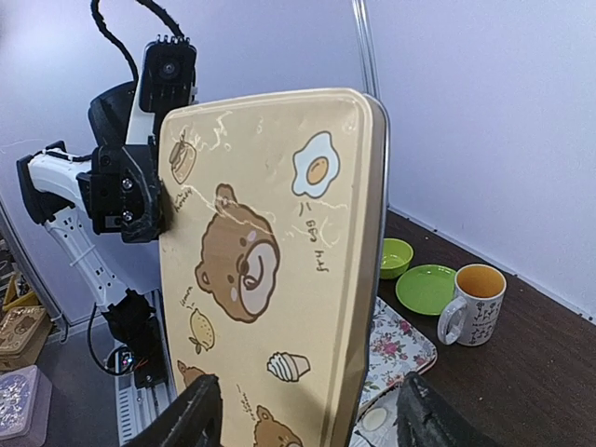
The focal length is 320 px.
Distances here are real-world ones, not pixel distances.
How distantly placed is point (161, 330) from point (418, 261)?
0.609 meters

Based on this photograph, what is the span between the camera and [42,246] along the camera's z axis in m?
0.579

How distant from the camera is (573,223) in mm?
445

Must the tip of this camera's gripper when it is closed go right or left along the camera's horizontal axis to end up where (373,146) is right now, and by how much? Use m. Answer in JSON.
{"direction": "right", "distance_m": 0.019}

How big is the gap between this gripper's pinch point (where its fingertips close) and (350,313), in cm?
2.9

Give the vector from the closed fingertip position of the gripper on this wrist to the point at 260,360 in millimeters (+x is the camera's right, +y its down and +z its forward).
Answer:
(-19, 4, 31)

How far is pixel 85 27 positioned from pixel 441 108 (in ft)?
2.694

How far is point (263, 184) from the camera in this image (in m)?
0.112

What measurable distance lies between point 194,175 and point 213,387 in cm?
9.0

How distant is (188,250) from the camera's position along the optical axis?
0.144 m

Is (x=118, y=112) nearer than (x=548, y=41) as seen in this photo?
Yes

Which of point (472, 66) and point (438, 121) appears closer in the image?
point (472, 66)

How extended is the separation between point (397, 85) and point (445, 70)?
0.568ft

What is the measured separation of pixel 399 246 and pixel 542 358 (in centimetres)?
39.8

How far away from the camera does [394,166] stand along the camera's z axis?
35.57 inches

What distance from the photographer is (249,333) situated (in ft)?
0.411

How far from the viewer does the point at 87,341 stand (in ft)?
1.993

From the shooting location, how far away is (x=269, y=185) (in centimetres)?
11.0

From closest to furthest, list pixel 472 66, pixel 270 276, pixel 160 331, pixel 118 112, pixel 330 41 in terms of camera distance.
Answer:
pixel 270 276
pixel 118 112
pixel 472 66
pixel 160 331
pixel 330 41

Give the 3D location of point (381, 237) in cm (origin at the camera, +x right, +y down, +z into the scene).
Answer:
(2.4, 0.5, 9.4)

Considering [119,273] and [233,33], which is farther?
[119,273]

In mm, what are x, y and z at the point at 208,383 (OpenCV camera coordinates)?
(-29, 49, 85)

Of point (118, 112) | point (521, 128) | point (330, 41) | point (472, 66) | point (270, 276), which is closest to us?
point (270, 276)

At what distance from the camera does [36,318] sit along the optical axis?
0.596 metres

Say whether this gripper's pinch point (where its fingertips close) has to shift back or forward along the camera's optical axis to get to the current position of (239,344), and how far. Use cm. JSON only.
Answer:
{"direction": "forward", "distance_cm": 3.8}

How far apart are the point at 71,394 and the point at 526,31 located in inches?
44.69

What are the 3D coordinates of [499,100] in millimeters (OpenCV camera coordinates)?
(395, -244, 518)
